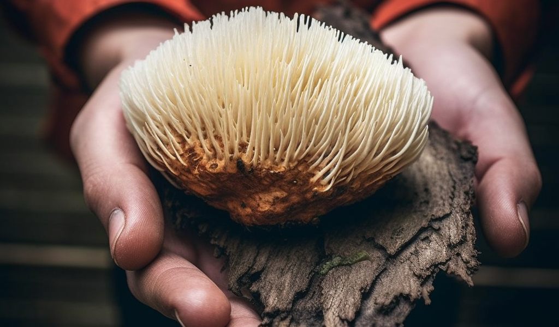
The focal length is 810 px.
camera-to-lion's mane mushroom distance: 0.332 metres.
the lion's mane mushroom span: 0.130 metres.
